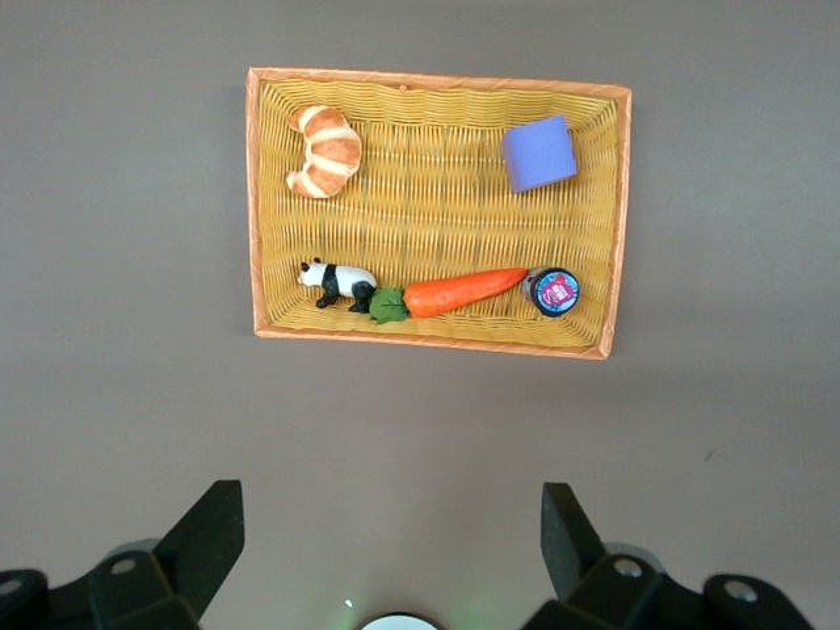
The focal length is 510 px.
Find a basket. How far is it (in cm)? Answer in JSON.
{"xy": [429, 209], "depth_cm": 59.7}
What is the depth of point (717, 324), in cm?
60.7
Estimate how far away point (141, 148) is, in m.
0.597
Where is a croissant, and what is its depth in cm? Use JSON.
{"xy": [334, 145], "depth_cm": 54.2}
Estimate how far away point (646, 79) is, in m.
0.568
